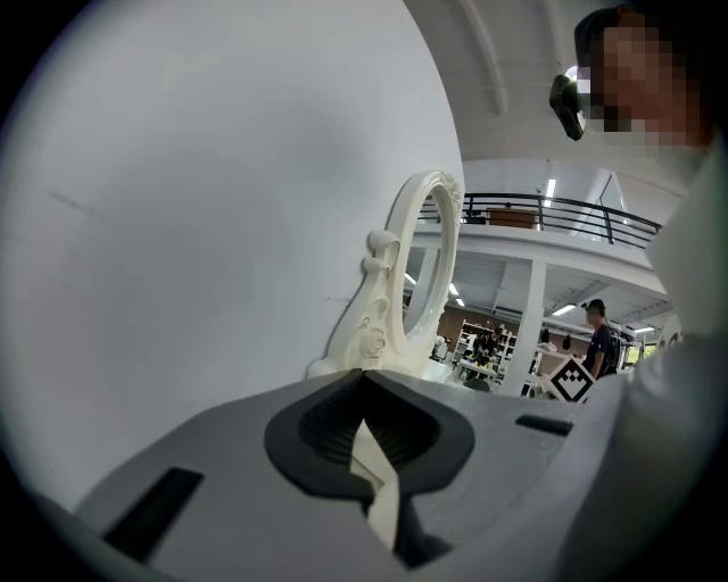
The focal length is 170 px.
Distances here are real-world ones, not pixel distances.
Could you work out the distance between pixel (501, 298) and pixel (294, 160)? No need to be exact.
Estimated: 5634 mm.

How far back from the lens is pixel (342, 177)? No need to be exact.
Approximately 278 mm.

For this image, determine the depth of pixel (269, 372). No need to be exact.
238 mm, roughly.

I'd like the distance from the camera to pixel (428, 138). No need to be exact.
The camera is 501 mm from pixel (428, 138).

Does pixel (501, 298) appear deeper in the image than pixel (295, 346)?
Yep.

